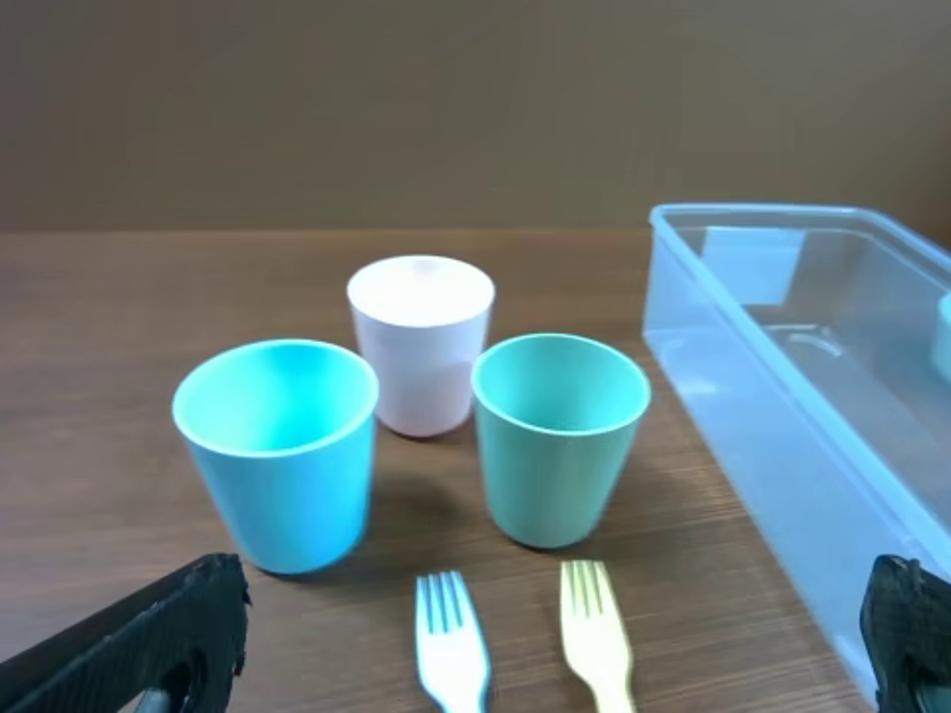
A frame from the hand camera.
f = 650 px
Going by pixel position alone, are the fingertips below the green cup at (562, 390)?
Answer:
Yes.
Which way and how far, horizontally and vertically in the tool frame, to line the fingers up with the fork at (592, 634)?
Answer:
The alignment correction needed for the fork at (592, 634) in the gripper frame is 15 millimetres right and 152 millimetres down.
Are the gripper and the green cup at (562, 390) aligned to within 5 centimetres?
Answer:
No
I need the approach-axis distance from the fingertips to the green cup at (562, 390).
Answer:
Along the tool axis, the green cup at (562, 390) sits beyond the tool tip by 218 millimetres.
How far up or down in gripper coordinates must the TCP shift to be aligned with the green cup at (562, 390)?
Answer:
The TCP, moving up or down in the gripper's frame to center on the green cup at (562, 390), needs to go 87 millimetres down.
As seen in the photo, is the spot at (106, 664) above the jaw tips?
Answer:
No.
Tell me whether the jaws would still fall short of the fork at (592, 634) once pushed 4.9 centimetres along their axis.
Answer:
Yes
